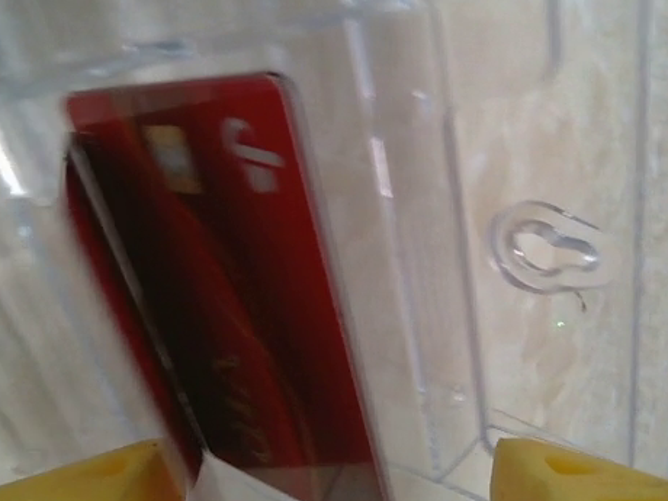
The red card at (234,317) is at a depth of 0.095 meters.
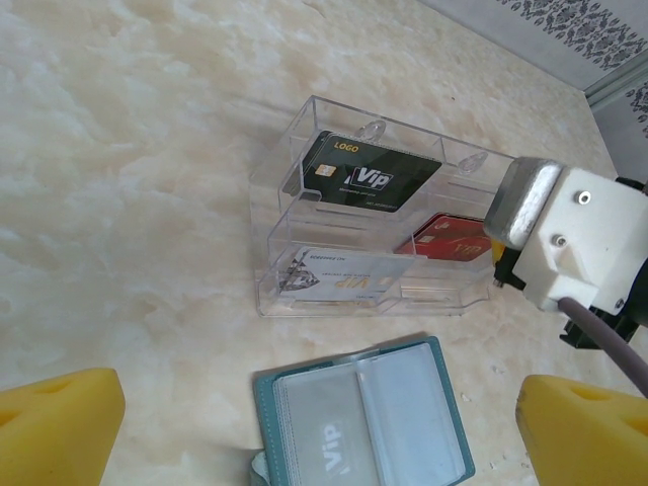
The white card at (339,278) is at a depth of 0.268 meters.
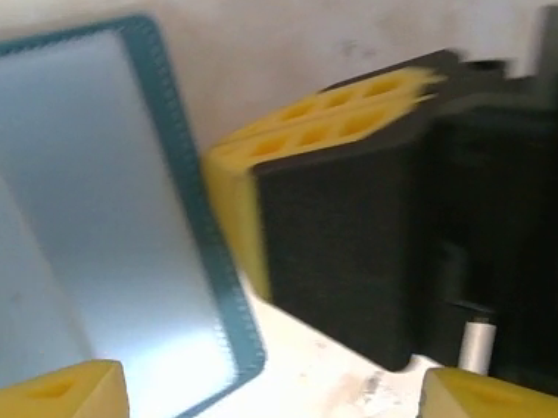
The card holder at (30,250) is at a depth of 0.127 meters.
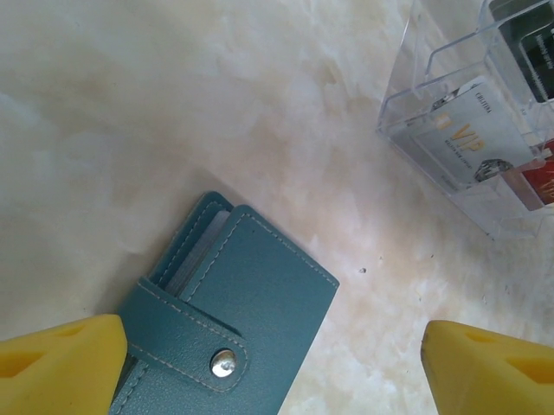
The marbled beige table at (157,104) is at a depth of 0.123 meters.
